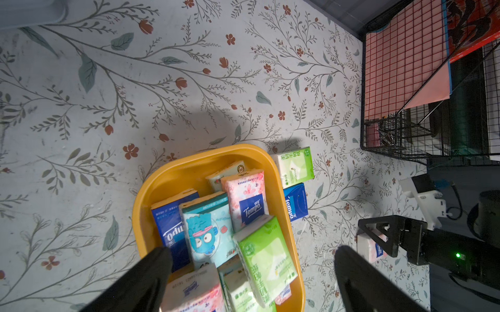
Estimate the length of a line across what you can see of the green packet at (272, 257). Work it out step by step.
Real span ≈ 5.1 cm
Edges: (244, 268), (288, 252)
Span in pixels = √((288 − 244)² + (268 − 252)²) = 47 px
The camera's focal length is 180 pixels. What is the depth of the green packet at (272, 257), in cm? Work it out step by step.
Depth = focal length × real span / span in pixels = 180 × 5.1 / 47 = 19.5 cm
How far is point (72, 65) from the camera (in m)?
0.18
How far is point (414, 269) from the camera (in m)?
0.50
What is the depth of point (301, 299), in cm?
23.0
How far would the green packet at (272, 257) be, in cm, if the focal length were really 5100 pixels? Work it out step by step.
Depth = focal length × real span / span in pixels = 5100 × 5.1 / 47 = 553.4 cm
